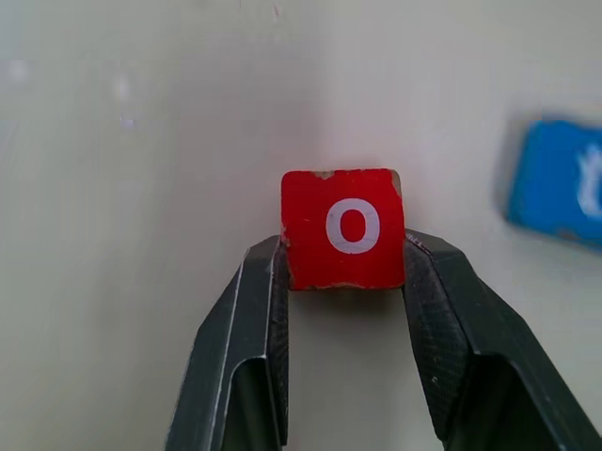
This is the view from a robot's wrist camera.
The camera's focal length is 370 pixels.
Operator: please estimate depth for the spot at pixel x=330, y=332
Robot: Roughly 9.8 cm.
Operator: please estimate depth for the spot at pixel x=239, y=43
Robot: Roughly 11.3 cm.
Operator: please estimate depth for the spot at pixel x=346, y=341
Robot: Roughly 9.7 cm.
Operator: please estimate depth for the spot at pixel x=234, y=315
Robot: Roughly 6.7 cm.
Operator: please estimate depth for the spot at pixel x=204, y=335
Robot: Roughly 6.4 cm.
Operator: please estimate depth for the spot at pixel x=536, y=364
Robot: Roughly 5.7 cm.
